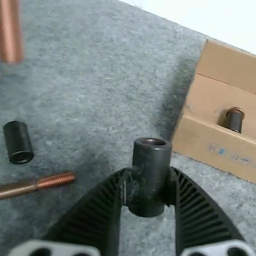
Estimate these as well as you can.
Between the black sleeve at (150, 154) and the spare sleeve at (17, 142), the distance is 5in.
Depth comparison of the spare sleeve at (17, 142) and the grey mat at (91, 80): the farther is the grey mat.
